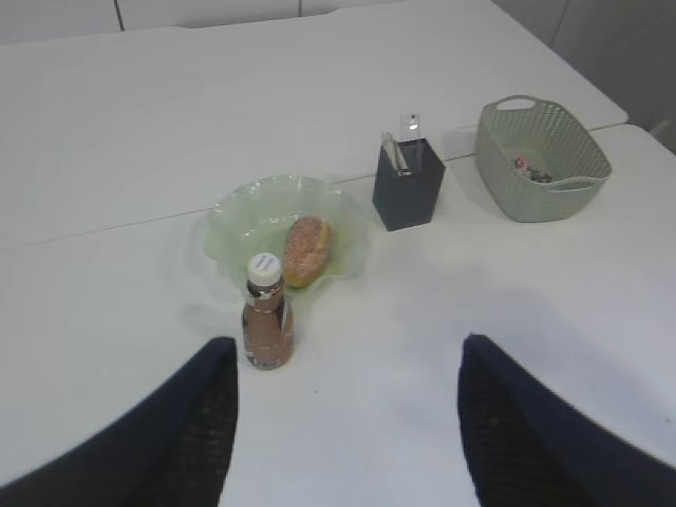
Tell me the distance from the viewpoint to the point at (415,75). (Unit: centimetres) 106.9 cm
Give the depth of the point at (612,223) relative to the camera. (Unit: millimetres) 807 mm
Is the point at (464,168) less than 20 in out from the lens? nope
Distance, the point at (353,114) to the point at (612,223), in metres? 0.472 m
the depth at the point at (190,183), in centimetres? 81.8 cm
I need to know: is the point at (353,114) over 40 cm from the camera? yep
